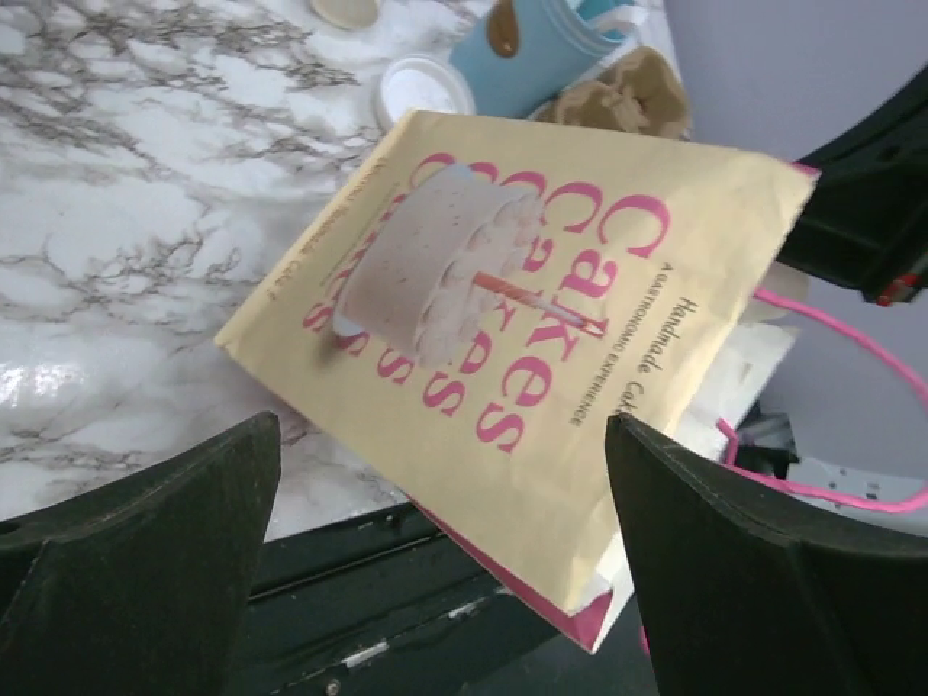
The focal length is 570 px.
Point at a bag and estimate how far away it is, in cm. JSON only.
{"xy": [511, 283], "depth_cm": 26.9}
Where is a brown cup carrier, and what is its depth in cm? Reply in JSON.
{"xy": [635, 97], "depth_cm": 66.3}
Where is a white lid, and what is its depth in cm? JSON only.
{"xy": [416, 80], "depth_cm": 52.8}
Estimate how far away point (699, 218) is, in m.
0.242
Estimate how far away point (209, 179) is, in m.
0.426
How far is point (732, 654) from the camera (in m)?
0.080
